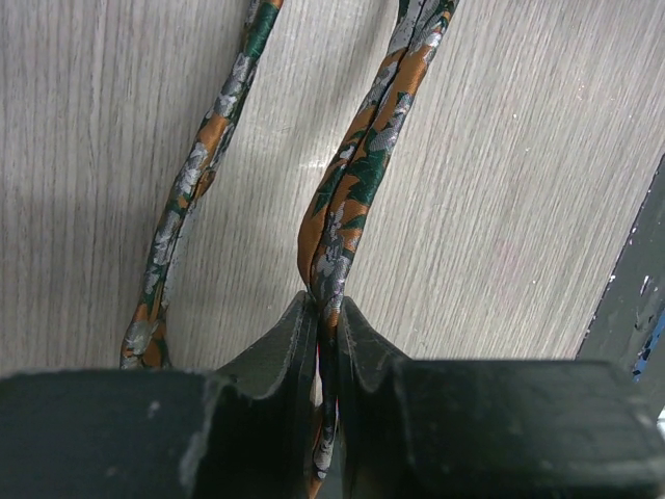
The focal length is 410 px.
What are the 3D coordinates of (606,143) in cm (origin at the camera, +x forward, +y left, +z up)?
(21.4, -14.5, 5.7)

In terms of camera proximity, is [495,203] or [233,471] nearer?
[233,471]

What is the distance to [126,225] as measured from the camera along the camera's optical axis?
156 mm

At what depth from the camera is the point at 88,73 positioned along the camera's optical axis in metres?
0.138

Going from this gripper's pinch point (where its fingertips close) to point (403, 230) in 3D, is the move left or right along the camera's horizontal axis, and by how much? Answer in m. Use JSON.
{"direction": "right", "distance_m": 0.037}

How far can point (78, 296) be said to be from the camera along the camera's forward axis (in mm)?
159

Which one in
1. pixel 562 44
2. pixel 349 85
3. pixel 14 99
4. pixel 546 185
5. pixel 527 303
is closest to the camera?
pixel 14 99

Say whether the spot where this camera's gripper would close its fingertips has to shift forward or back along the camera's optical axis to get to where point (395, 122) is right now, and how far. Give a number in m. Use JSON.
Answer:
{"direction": "back", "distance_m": 0.034}

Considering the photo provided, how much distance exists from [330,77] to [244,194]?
0.058m

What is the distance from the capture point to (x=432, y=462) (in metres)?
0.030

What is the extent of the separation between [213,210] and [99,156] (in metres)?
0.045

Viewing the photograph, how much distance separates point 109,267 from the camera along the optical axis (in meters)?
0.159

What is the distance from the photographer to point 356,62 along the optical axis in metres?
0.164

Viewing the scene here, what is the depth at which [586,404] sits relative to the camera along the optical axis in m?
0.032

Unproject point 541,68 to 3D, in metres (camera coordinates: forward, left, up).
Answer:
(0.189, -0.098, 0.086)

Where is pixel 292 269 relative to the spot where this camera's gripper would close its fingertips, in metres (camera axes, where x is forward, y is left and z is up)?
(0.034, 0.015, 0.010)

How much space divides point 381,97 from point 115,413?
0.116 m

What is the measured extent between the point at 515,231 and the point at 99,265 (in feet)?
0.644

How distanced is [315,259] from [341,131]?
0.074 m

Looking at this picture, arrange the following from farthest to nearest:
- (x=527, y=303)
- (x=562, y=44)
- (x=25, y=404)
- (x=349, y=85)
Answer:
1. (x=527, y=303)
2. (x=562, y=44)
3. (x=349, y=85)
4. (x=25, y=404)

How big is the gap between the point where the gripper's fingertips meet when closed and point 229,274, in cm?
5.0

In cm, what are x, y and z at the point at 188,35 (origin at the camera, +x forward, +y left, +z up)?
(14.4, 5.2, 7.7)

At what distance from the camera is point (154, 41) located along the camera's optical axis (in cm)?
14.1

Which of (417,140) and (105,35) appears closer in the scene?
(105,35)

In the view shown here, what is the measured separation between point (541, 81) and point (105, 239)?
0.671ft

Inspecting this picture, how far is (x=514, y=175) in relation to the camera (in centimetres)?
20.3

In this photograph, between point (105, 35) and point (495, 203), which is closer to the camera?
point (105, 35)
